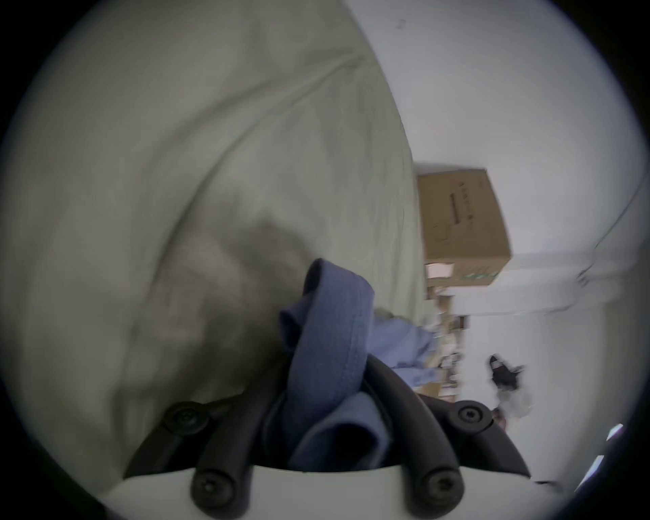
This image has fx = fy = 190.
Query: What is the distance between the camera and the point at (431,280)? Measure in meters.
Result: about 1.113 m
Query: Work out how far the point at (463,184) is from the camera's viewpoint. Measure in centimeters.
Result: about 90.8 cm
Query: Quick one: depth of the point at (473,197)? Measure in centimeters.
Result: about 85.1 cm
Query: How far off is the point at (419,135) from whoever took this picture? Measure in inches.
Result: about 32.3 in
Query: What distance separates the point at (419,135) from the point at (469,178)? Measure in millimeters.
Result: about 424 mm
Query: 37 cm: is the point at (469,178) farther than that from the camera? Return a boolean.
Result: true
